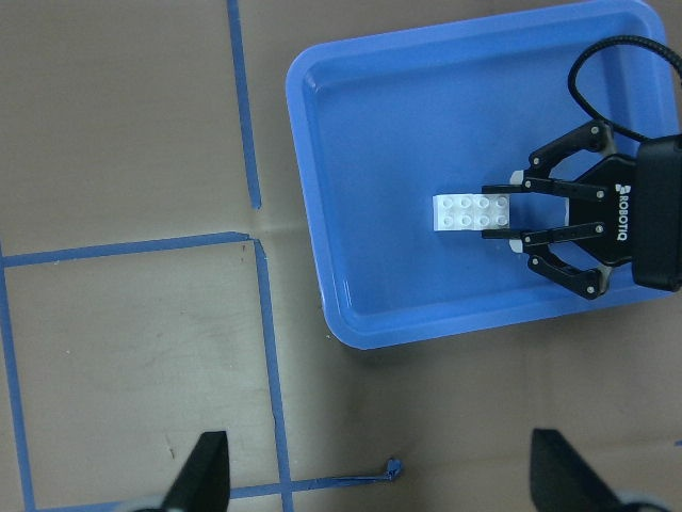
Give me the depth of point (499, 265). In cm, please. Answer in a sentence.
From where the picture was taken, point (499, 265) is about 45.9 centimeters away.
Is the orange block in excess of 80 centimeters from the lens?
There isn't an orange block in this view.
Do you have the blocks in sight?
Yes.
